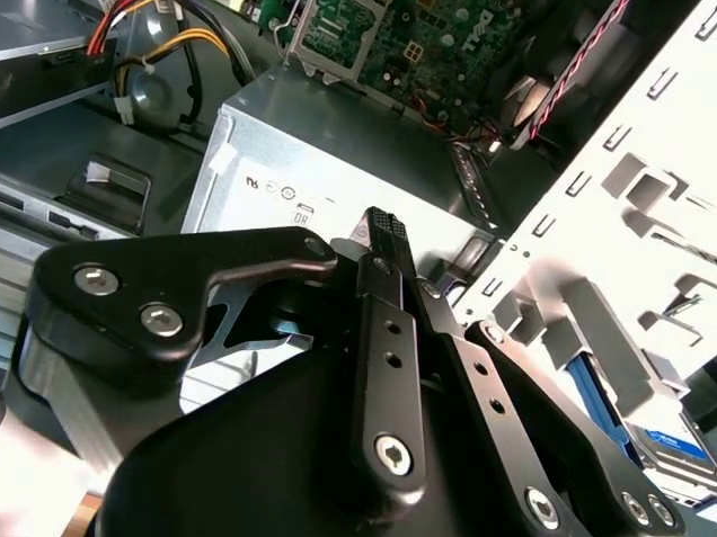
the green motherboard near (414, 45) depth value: 286 mm.
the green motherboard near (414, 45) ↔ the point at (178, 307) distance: 268 mm.
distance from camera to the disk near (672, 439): 351 mm.
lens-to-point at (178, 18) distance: 296 mm.
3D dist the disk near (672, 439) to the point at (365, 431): 395 mm.
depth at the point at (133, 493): 52 mm.
